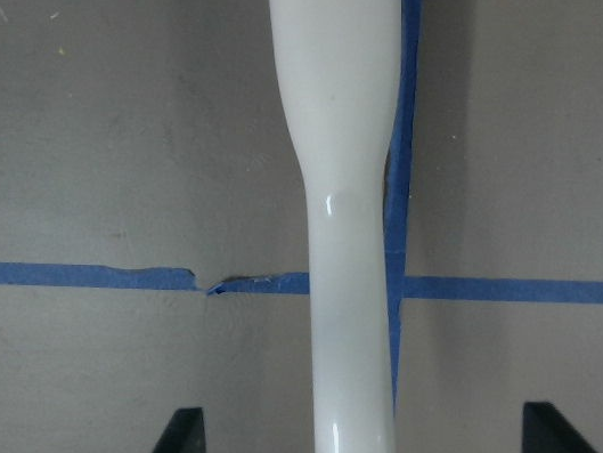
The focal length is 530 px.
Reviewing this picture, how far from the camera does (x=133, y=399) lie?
0.797 ft

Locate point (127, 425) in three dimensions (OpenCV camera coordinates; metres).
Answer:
(-0.080, 0.091, 0.246)

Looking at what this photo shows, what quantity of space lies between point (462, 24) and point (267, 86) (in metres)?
0.077

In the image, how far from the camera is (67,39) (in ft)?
0.681

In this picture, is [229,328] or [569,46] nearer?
[569,46]

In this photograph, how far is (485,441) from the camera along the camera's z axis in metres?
0.238

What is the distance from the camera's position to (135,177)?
0.219 meters

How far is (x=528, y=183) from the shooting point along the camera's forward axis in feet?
0.688

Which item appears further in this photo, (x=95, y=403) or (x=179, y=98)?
(x=95, y=403)

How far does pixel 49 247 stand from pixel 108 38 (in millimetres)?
90

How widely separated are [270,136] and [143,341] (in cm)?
10.7

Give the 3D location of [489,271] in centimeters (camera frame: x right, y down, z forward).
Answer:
(7.9, 1.9, 21.9)

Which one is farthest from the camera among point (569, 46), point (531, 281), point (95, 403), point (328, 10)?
point (95, 403)

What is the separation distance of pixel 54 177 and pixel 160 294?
0.213 ft

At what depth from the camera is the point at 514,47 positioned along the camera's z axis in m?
0.198

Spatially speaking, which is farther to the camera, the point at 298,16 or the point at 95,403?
the point at 95,403

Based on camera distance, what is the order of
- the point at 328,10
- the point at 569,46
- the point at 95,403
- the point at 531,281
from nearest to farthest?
the point at 328,10
the point at 569,46
the point at 531,281
the point at 95,403

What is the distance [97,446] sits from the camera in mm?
250

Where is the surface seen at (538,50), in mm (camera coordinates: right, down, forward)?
(90, -67, 198)

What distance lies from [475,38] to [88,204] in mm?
168

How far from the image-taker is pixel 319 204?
0.520ft

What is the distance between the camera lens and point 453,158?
209 millimetres

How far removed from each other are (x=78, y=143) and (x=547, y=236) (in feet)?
0.640
